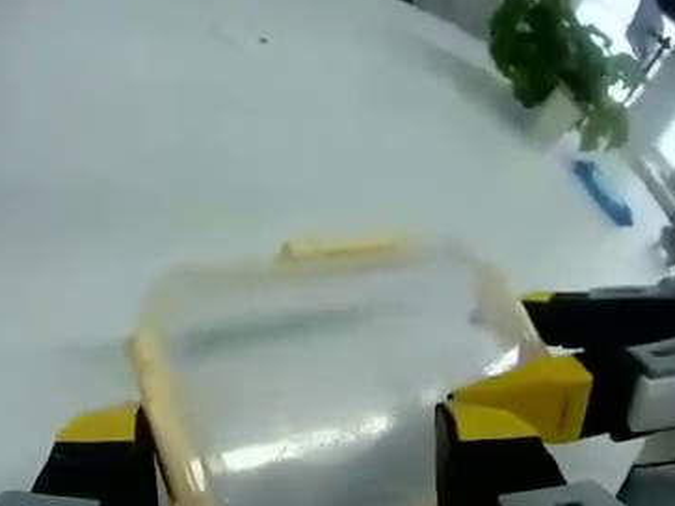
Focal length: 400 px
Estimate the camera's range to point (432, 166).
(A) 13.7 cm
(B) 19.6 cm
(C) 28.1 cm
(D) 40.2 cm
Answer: D
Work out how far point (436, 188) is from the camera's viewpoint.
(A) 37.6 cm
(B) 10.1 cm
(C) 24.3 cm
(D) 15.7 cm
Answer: A
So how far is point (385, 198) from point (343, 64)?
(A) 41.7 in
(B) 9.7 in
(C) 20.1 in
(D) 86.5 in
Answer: B
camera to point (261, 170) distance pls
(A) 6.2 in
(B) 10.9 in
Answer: B
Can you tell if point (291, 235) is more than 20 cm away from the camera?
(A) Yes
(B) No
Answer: A
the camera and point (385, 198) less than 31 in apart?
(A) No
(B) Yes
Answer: B
